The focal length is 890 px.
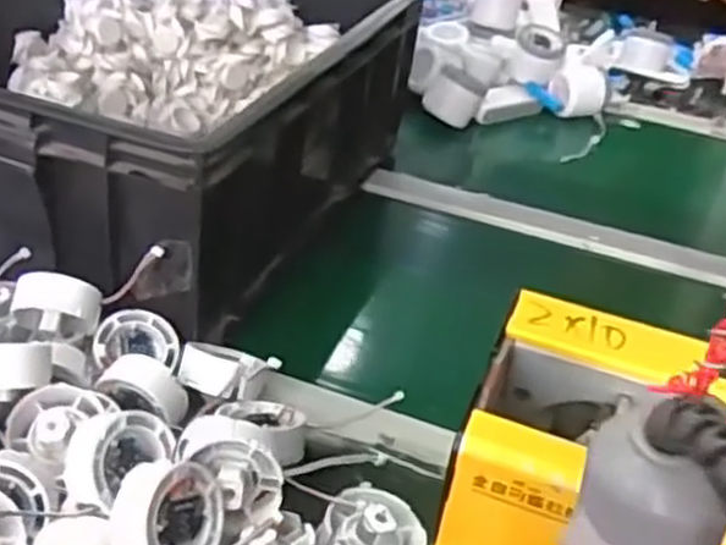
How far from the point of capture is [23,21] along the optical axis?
822 mm

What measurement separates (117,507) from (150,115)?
17.04 inches

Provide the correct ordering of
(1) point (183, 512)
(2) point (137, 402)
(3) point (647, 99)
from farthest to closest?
(3) point (647, 99) → (2) point (137, 402) → (1) point (183, 512)

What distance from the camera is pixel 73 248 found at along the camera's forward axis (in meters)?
0.565

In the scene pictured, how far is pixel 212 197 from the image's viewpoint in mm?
529

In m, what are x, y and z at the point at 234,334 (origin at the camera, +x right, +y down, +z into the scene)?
(-0.096, 0.046, 0.654)

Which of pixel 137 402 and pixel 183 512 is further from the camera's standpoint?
pixel 137 402

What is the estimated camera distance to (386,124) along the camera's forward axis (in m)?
0.904

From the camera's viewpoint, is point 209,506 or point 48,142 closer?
point 209,506

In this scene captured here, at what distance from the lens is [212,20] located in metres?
0.851

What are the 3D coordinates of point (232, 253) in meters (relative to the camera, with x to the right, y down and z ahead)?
(-0.090, -0.013, 0.611)

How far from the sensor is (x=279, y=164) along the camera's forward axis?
0.644 meters

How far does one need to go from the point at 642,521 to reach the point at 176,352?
0.411 m

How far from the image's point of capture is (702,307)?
112.6 centimetres

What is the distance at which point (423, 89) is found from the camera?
1019 millimetres

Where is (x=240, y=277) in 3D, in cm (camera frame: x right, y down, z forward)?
(-9.0, 0.4, 64.5)

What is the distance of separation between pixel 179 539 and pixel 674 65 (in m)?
1.007

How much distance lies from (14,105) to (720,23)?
1.267m

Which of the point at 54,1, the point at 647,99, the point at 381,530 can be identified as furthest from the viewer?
the point at 647,99

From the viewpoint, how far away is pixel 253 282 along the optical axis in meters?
0.676

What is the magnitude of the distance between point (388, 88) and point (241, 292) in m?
0.308

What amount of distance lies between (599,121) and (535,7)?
23.3 centimetres

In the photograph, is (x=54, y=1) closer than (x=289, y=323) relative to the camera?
No
